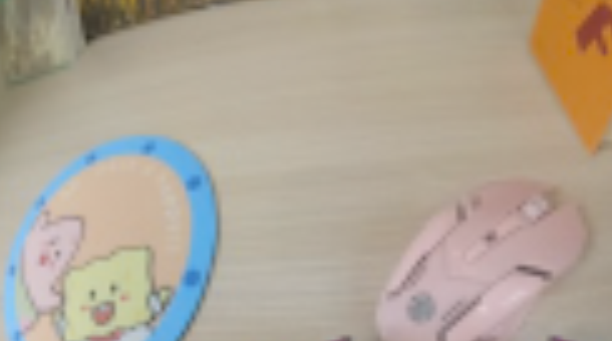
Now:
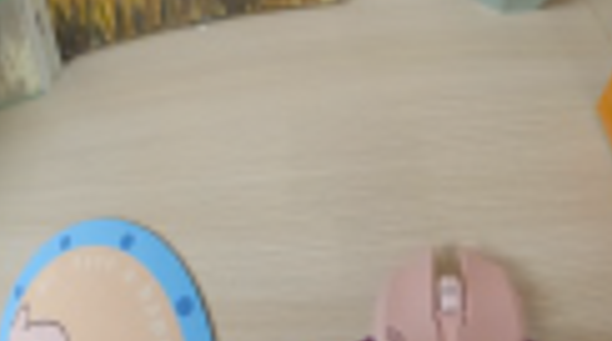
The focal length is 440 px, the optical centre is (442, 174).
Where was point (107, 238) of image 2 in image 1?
[130, 148]
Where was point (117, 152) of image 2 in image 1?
[141, 94]
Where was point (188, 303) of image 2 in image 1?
[197, 180]
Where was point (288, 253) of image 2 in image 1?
[281, 141]
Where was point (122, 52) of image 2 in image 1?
[141, 31]
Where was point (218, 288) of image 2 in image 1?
[223, 170]
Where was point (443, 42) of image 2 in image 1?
[408, 9]
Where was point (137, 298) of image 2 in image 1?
[154, 184]
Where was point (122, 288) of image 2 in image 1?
[141, 179]
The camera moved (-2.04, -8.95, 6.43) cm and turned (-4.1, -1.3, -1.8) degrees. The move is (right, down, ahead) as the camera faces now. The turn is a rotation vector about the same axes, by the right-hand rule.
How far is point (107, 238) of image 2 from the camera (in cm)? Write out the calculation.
Match in image 1: (130, 148)
Lens distortion: too large to triangulate
Depth by eye ≈ 22.1 cm
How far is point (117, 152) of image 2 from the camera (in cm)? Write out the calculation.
Match in image 1: (141, 94)
Lens distortion: too large to triangulate
Depth by eye ≈ 26.6 cm
